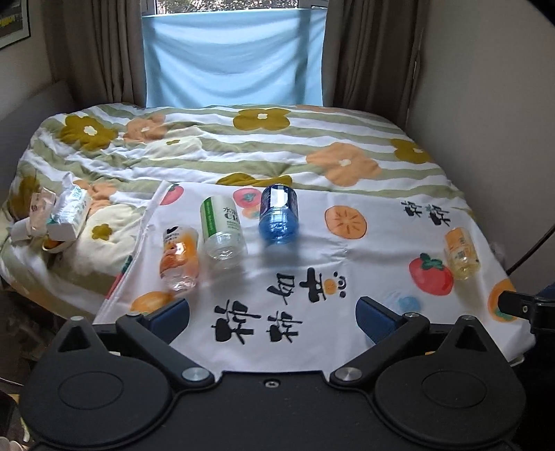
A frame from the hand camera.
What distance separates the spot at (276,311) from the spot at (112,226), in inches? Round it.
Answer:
25
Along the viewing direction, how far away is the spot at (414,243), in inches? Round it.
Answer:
18
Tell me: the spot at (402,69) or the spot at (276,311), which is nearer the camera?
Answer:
spot at (276,311)
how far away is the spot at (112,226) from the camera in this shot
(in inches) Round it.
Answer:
28
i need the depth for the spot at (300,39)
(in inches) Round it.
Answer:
47
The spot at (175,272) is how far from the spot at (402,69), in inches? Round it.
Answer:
62
